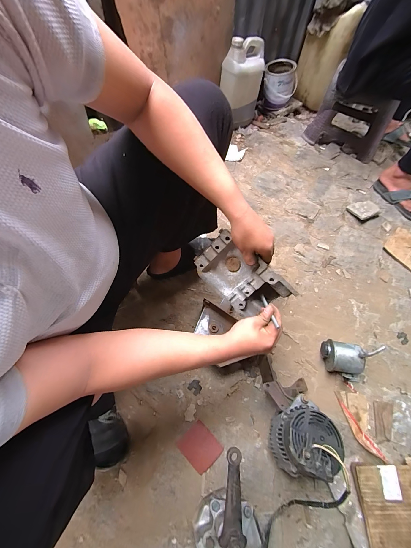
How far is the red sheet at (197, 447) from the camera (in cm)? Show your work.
Edge pixels: (185, 431), (213, 464)
Physical size ~ 12.0 cm
Size in pixels = sqrt((213 - 185)**2 + (464 - 431)**2) = 43 px
Focal length ~ 230 px
Distance from the camera = focal length * physical size / size in pixels = 230 * 12.0 / 43 = 64.2 cm
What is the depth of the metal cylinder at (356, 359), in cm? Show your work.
Edge pixels: (322, 342), (385, 349)
Physical size ~ 19.0 cm
Size in pixels = sqrt((385 - 322)**2 + (349 - 342)**2) = 63 px
Distance from the camera = focal length * physical size / size in pixels = 230 * 19.0 / 63 = 69.4 cm
